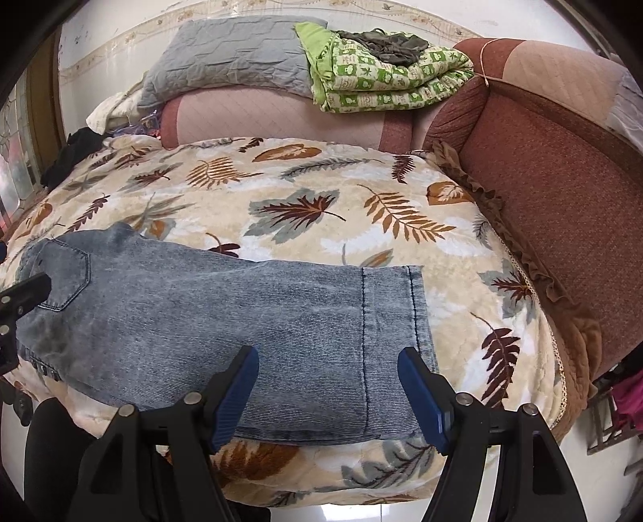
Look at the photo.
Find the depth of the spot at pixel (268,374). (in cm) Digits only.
18.9
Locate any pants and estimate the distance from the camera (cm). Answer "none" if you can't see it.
(240,321), 20.9 centimeters
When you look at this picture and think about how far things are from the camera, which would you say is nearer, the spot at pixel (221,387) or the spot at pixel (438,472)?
spot at pixel (221,387)
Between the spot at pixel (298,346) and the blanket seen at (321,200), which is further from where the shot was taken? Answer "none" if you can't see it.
blanket seen at (321,200)
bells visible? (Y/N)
N
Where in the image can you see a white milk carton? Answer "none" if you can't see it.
none
